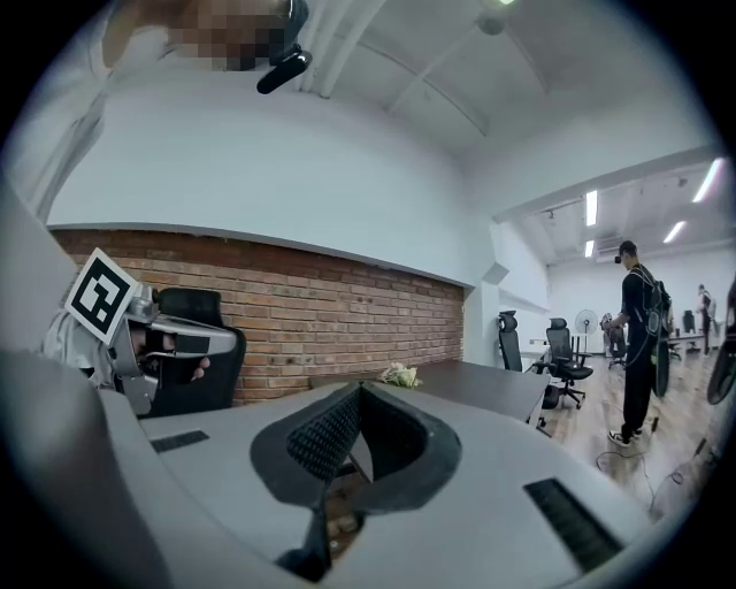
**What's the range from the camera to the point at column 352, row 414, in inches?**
3.8 in

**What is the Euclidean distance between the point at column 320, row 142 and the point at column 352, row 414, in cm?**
132.5 cm

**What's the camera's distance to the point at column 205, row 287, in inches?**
25.5 in

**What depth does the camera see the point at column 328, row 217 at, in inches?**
33.3 in

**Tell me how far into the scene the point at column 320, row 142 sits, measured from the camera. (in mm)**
865 mm

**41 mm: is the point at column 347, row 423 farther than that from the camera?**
yes

